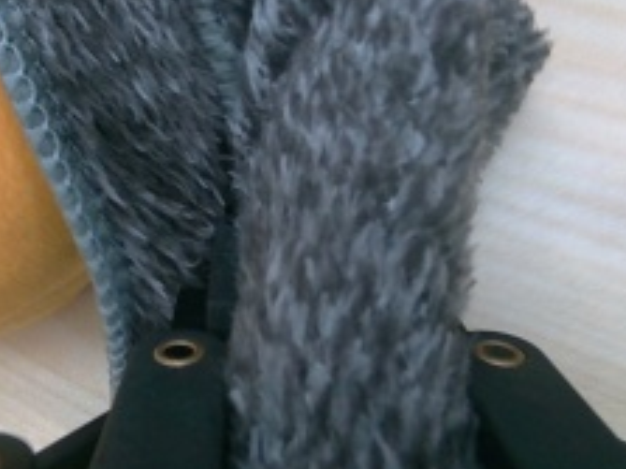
Give me the range from the camera to the grey fuzzy cloth at (x=332, y=161).
=> Approx. 7 cm
Give me the range from the camera to the spot at (x=464, y=85).
=> Approx. 8 cm
Give me the range from the camera to the spot at (x=276, y=360).
=> Approx. 7 cm
